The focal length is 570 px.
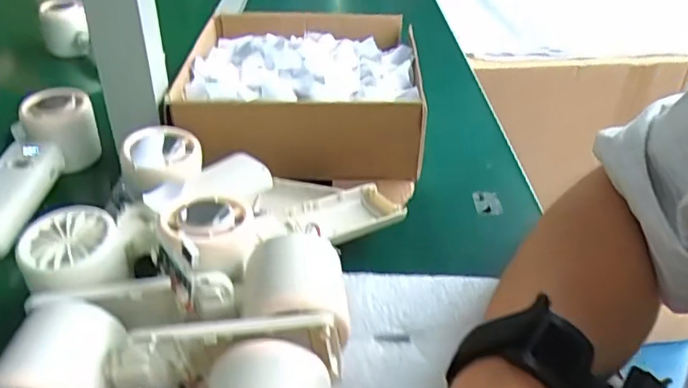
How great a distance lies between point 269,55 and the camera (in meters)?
0.51

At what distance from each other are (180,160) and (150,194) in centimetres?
4.0

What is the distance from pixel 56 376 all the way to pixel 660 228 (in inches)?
12.47

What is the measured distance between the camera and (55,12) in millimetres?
652

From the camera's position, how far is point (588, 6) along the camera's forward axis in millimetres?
1247

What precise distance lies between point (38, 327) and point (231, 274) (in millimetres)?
101

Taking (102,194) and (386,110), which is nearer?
(386,110)

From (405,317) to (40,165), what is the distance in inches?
11.82

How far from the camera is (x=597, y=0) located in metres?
1.25

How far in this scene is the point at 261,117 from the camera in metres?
0.43

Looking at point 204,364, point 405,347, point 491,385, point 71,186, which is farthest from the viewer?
point 71,186

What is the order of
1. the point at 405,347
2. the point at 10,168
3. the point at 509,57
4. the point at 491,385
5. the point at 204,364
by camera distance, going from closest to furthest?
the point at 491,385 → the point at 204,364 → the point at 405,347 → the point at 10,168 → the point at 509,57

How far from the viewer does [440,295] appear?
35.6 cm

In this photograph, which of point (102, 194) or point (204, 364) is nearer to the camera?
point (204, 364)

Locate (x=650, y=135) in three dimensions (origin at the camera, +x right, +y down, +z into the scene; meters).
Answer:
(0.166, -0.032, 0.313)

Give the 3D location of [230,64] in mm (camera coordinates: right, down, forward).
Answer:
(-100, -114, 493)

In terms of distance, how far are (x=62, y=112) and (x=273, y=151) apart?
7.10 inches

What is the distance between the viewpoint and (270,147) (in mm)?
443

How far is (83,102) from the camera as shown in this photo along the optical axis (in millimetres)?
473

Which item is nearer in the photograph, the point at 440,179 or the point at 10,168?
the point at 10,168

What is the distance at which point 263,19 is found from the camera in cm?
58.0

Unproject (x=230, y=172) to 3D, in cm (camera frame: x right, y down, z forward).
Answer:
(-8.2, -1.5, 40.6)

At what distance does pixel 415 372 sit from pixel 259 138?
0.21 metres
